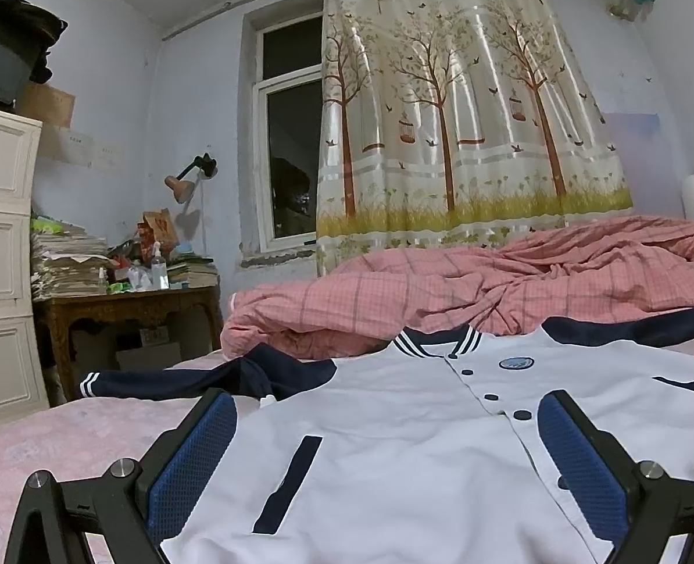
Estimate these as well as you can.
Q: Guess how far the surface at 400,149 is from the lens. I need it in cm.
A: 142.0 centimeters
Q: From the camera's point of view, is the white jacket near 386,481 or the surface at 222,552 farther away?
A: the white jacket near 386,481
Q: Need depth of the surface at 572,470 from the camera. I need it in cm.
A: 7.1 centimeters
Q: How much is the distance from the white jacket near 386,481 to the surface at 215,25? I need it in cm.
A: 258.6 centimeters
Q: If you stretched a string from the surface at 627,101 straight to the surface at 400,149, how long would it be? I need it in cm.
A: 120.4 centimeters
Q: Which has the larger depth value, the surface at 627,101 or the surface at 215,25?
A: the surface at 215,25
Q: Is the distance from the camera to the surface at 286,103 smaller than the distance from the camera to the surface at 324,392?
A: no
